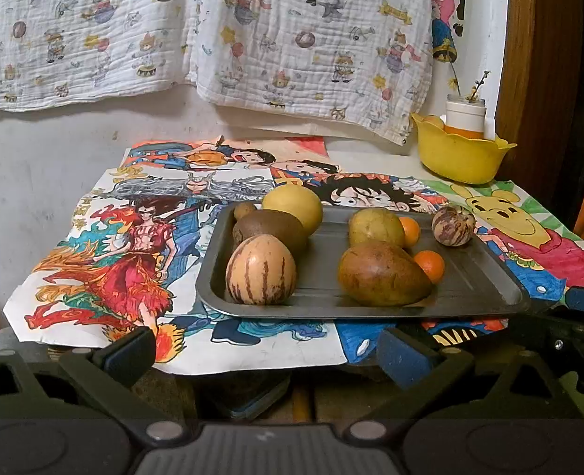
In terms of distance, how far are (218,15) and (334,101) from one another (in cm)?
27.2

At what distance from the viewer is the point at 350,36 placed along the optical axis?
569mm

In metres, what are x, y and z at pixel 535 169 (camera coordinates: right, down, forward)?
(0.565, -0.157, 0.646)

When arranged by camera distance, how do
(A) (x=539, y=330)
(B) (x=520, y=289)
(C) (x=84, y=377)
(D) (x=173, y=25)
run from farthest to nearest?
(D) (x=173, y=25) > (B) (x=520, y=289) > (A) (x=539, y=330) > (C) (x=84, y=377)

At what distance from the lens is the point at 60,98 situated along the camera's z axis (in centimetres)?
51.8

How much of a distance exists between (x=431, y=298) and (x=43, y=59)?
735 millimetres

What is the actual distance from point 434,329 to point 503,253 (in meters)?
0.182

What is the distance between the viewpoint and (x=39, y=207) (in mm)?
620

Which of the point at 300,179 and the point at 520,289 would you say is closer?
the point at 520,289

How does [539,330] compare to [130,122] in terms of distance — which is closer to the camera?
[539,330]

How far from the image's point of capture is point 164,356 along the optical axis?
0.682 feet

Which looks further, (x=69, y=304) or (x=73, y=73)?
(x=73, y=73)

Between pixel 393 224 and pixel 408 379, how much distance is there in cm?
21.8

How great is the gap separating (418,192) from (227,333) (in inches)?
16.48

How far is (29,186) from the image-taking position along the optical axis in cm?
59.3

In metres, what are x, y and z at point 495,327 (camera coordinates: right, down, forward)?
(0.178, 0.076, 0.255)

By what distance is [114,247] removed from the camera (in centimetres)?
31.7

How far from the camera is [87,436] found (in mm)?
48

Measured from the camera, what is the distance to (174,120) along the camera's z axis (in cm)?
60.8

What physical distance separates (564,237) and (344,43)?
1.720ft

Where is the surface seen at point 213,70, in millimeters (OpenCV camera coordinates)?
(-126, -276, 514)

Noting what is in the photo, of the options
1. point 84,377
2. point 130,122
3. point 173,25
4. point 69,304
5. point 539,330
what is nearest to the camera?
point 84,377

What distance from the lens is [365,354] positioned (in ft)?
0.746
